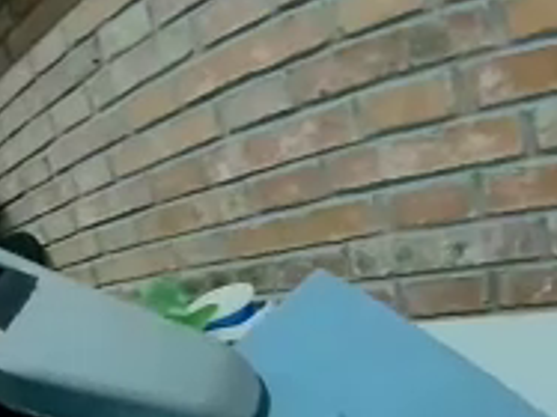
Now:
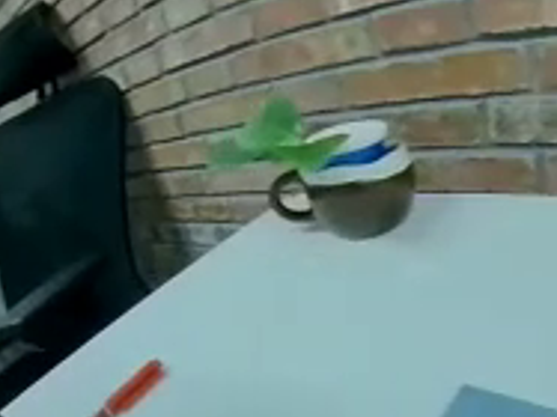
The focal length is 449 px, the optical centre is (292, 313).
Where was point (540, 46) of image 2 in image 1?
[384, 195]
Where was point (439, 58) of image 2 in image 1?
[304, 212]
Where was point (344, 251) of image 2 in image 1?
hidden
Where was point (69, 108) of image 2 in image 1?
out of view
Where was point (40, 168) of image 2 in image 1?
out of view
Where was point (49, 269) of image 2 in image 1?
out of view
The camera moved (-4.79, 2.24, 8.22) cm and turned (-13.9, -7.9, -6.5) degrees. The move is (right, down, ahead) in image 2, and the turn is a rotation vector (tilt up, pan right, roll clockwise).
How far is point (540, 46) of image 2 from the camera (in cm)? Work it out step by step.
In image 1: (384, 195)
Lens distortion: too large to triangulate
Depth ~ 38.6 cm
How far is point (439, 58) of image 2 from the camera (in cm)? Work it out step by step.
In image 1: (304, 212)
Lens distortion: too large to triangulate
Depth ~ 45.8 cm
